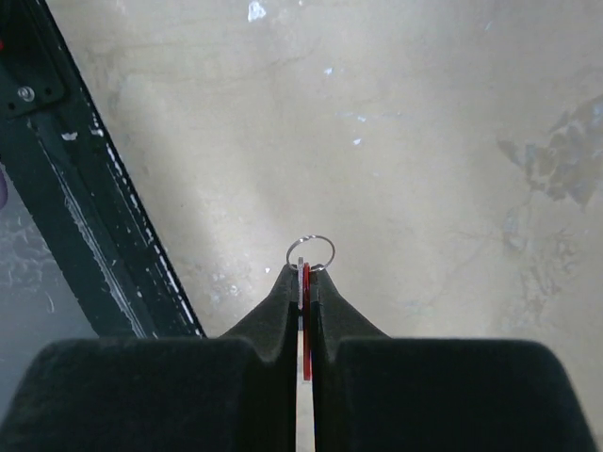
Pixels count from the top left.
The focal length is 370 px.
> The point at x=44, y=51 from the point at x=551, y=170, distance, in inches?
About 19.9 inches
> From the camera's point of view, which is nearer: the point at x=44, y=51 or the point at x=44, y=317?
The point at x=44, y=51
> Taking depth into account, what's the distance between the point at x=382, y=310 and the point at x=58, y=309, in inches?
About 14.4 inches
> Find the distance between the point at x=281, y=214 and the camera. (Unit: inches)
About 15.3 inches
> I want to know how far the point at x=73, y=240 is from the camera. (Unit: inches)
About 15.4 inches
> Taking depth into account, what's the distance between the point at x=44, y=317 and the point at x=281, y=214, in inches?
About 11.8 inches
